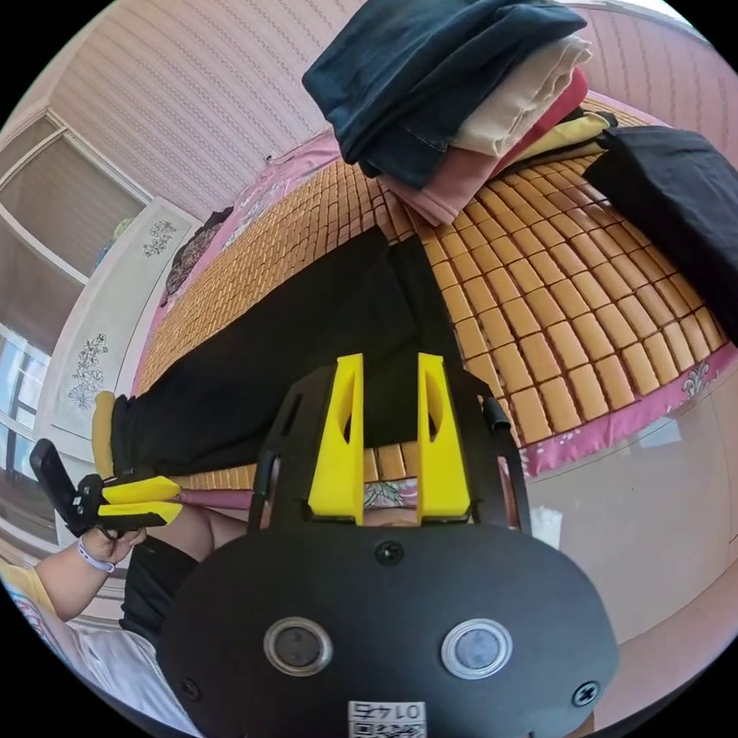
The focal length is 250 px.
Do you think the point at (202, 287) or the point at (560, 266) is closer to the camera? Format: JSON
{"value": "point at (560, 266)"}
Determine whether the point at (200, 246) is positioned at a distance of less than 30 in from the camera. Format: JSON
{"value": false}
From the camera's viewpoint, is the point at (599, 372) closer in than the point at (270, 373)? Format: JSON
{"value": true}
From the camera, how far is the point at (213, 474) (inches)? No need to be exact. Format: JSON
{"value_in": 16}
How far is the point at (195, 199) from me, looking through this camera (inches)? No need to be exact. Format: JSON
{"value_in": 63}
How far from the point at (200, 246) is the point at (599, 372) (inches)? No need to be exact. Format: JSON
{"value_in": 73}
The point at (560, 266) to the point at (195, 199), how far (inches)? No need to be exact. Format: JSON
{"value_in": 104}
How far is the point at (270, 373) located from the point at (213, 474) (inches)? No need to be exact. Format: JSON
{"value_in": 9}
